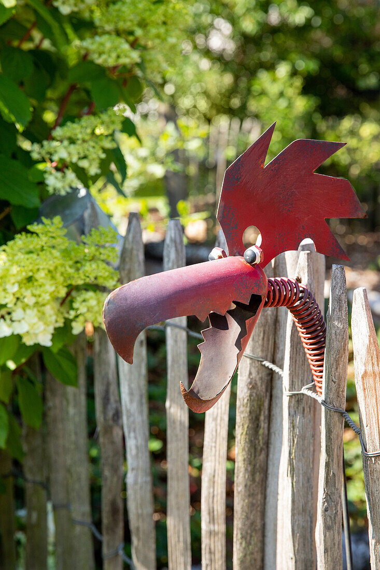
Does the copper coil at (x=302, y=320) stretch wider than 16 millimetres?
yes

Can you tell how far the copper coil at (x=302, y=320) is from the camera (mm)?
830 millimetres

Find the depth of the metal garden sculpture at (x=240, y=269). Report lengths in mm.
713 millimetres

